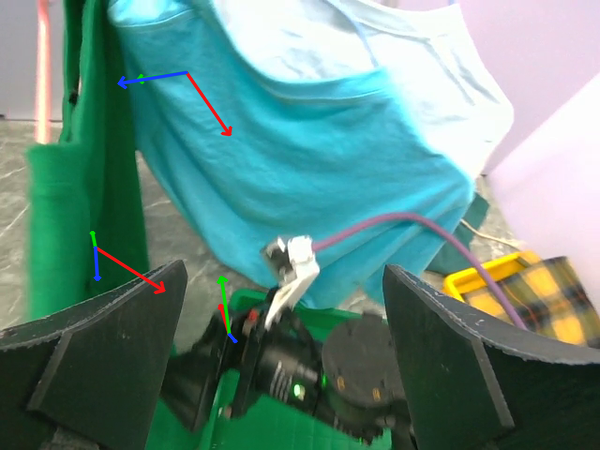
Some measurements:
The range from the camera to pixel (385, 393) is 0.218 meters.
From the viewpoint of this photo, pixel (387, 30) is 0.432 meters away.
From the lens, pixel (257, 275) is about 0.544 meters away.
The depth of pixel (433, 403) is 0.095 meters.
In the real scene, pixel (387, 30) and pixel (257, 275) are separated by 0.365 meters, point to point.
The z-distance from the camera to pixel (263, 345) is 0.301 meters.
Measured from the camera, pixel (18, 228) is 0.554 meters away.
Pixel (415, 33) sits 0.422 meters from the camera.
